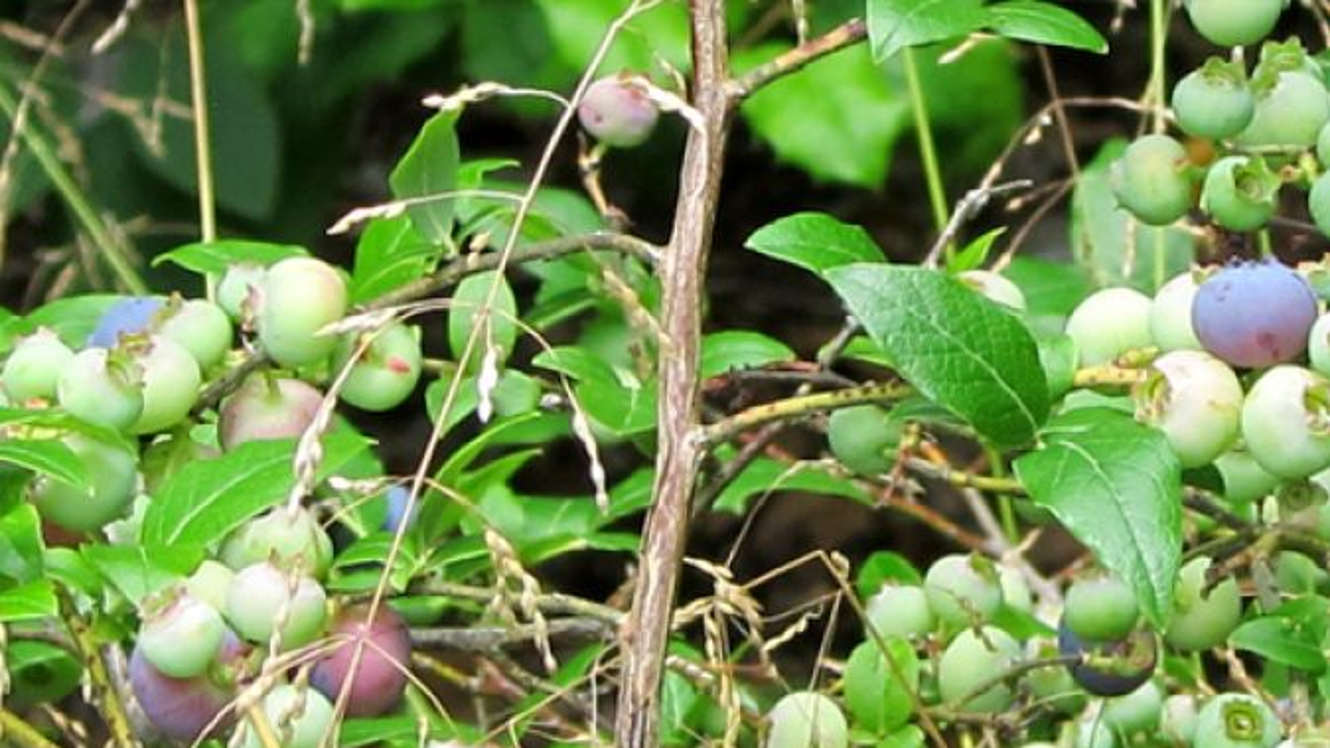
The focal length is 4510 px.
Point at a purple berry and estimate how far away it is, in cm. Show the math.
Position in the image: (1256, 314)
Edge pixels: (1192, 316), (1319, 310)
Size in the image = √((1319 − 1192)² + (316 − 310)²) = 127 px
True size ≈ 1.2 cm
Distance = focal length × true size / size in the image = 4510 × 1.2 / 127 = 42.6 cm
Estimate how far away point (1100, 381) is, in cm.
44.8
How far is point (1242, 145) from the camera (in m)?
0.46
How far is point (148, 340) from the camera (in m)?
0.45
